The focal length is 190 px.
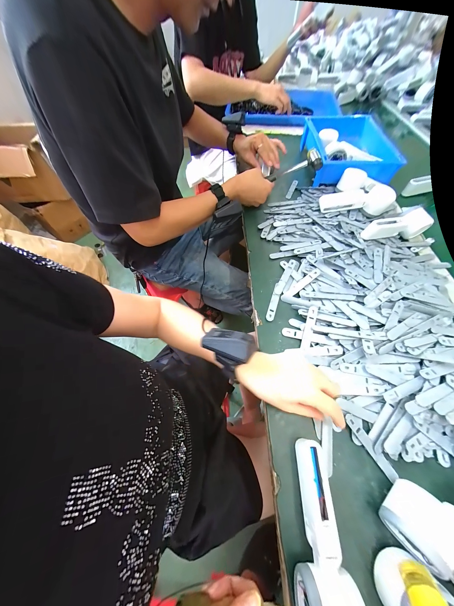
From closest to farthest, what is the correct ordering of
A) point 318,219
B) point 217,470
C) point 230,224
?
point 217,470, point 318,219, point 230,224

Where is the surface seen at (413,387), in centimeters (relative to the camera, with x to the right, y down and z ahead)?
(28.3, 12.9, 29.0)

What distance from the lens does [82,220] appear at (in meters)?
1.40

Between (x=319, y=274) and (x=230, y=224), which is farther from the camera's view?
(x=230, y=224)

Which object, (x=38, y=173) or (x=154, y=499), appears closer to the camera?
(x=154, y=499)

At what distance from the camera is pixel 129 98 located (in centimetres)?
32.6

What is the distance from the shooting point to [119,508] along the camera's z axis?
15.3 centimetres

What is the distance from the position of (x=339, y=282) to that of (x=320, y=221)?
0.19 meters

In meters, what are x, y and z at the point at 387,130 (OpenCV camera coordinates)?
(0.870, -0.936, 1.035)

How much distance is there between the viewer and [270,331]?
359 mm

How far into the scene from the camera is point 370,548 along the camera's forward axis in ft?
0.74

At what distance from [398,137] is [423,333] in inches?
52.61

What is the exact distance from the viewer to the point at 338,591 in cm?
18.2

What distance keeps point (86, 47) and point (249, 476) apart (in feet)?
2.35

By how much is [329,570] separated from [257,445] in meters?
0.27

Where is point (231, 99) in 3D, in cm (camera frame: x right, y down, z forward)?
(2.0, -85.2, 80.0)

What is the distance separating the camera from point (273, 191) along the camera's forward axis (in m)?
0.60

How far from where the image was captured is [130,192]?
418 millimetres

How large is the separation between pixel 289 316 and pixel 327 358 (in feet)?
0.32

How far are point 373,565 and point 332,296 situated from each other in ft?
1.14

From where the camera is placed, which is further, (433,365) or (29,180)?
(29,180)

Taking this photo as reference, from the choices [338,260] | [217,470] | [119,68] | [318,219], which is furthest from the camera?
[318,219]

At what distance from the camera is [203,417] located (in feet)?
1.31
